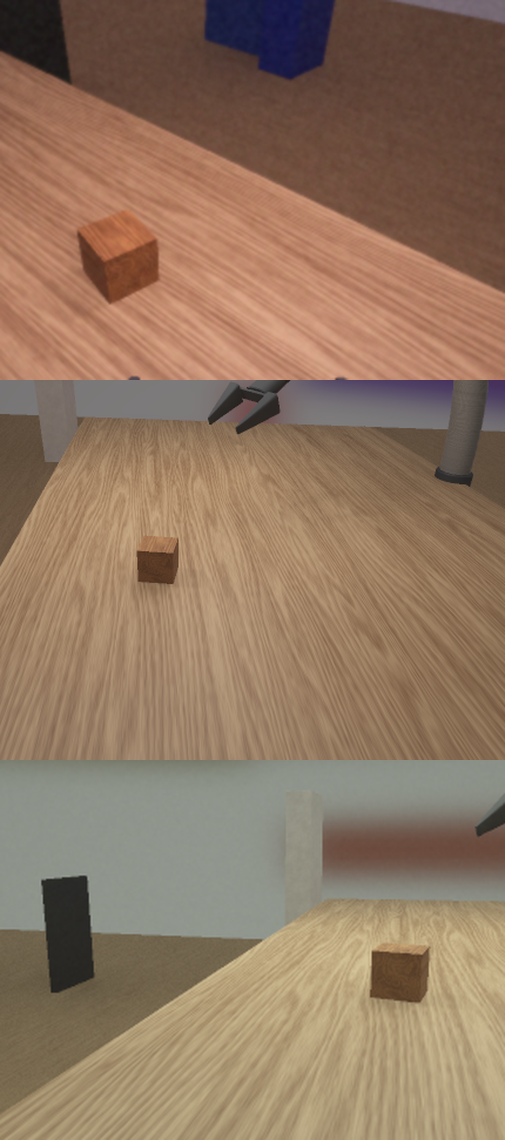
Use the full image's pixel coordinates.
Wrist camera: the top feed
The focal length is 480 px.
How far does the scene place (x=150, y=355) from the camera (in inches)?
13.75

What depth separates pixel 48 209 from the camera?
0.48 metres

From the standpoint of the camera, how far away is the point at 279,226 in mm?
497

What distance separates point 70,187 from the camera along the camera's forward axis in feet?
1.70

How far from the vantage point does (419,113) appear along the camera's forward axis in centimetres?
264.4

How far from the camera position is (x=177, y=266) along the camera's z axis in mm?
432

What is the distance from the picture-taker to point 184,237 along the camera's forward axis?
1.533 feet

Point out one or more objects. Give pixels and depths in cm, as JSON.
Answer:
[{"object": "block", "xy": [119, 255], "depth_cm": 36.5}]

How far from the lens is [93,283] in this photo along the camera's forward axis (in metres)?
0.40
